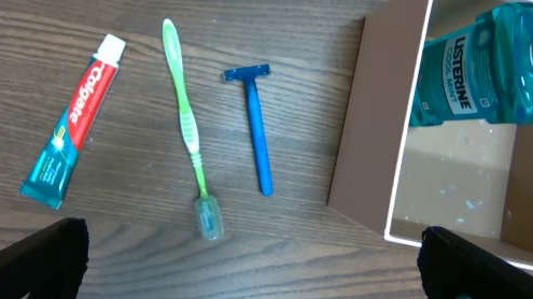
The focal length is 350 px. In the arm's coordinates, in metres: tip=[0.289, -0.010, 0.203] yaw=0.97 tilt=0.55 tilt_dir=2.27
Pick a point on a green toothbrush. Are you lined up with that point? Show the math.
Green toothbrush: pixel (206, 204)
Spot straight below the gripper: (210, 171)
Error right in the picture ≈ -0.005 m
Error up in the picture ≈ -0.025 m
Picture right, in the arm's axes = (cos(yaw), sin(yaw)) = (cos(0.97), sin(0.97)) = (0.565, 0.825)
Picture up, in the arm's axes = (-sin(yaw), cos(yaw)) = (-0.825, 0.565)
Move = error right × picture right + error up × picture up = -0.005 × (0.565, 0.825) + (-0.025) × (-0.825, 0.565) = (0.018, -0.018) m
Target = tip + move = (0.289, -0.010) + (0.018, -0.018) = (0.307, -0.028) m
Length of the move = √(0.018² + (-0.018)²) = 0.025 m
Lined up (within 0.02 m)? 0.025 ≥ 0.02, so no
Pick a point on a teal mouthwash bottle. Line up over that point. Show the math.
Teal mouthwash bottle: pixel (499, 66)
Spot straight below the gripper: (210, 171)
Error right in the picture ≈ 0.162 m
Error up in the picture ≈ 0.073 m
Picture right, in the arm's axes = (cos(yaw), sin(yaw)) = (cos(0.97), sin(0.97)) = (0.565, 0.825)
Picture up, in the arm's axes = (-sin(yaw), cos(yaw)) = (-0.825, 0.565)
Move = error right × picture right + error up × picture up = 0.162 × (0.565, 0.825) + 0.073 × (-0.825, 0.565) = (0.031, 0.175) m
Target = tip + move = (0.289, -0.010) + (0.031, 0.175) = (0.320, 0.165) m
Length of the move = √(0.031² + 0.175²) = 0.178 m
Lined up to begin with (within 0.02 m)? 0.178 ≥ 0.02, so no
